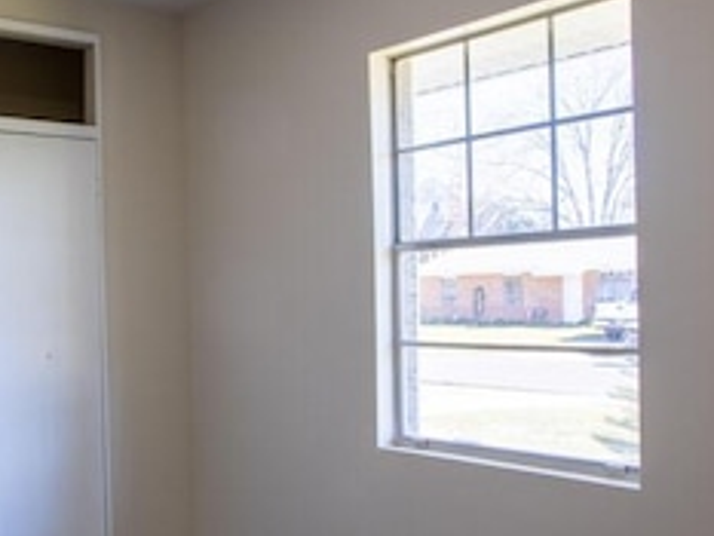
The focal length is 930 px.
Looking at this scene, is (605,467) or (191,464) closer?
(605,467)

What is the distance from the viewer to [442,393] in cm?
309

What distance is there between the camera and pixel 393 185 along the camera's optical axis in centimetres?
324

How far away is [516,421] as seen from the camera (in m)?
2.87

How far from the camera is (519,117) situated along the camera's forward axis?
9.48ft

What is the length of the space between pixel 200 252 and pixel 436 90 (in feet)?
4.25

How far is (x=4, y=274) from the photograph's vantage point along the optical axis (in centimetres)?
338

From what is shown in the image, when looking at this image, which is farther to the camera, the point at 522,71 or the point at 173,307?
the point at 173,307

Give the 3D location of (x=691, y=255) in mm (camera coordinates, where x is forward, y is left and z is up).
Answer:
(2451, -783, 22)

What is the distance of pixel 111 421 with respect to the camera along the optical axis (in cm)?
368

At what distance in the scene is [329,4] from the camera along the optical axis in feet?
11.0

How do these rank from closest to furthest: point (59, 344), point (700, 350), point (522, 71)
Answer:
1. point (700, 350)
2. point (522, 71)
3. point (59, 344)

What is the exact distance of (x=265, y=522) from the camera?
360 cm

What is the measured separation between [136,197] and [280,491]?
1.35m

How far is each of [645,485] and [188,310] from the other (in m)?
2.08

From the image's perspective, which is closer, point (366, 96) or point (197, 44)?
point (366, 96)

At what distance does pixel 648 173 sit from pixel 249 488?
1966mm

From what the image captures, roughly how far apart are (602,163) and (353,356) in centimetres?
104

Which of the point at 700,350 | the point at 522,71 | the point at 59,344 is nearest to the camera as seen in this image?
the point at 700,350

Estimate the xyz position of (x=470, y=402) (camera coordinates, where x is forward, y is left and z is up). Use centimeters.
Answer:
(301, -33, -43)

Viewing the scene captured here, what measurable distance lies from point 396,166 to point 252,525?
1525 millimetres

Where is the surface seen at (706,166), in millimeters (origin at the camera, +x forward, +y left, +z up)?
(2427, -804, 233)

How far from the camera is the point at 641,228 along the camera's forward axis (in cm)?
254
